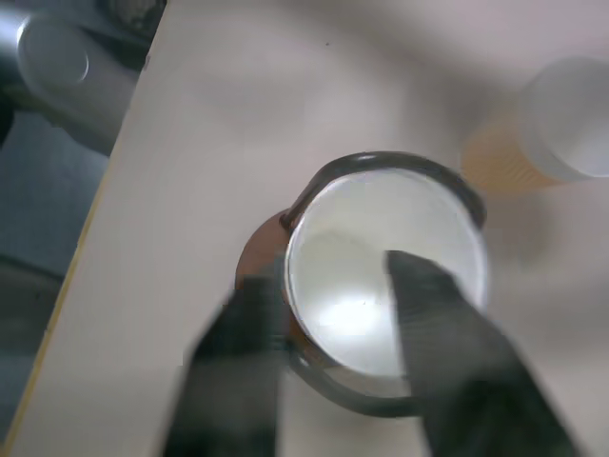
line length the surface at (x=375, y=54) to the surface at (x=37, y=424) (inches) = 13
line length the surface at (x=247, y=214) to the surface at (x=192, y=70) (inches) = 4
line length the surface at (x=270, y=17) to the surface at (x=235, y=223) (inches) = 6
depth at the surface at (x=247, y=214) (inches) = 10
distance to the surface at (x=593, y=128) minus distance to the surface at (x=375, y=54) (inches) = -3
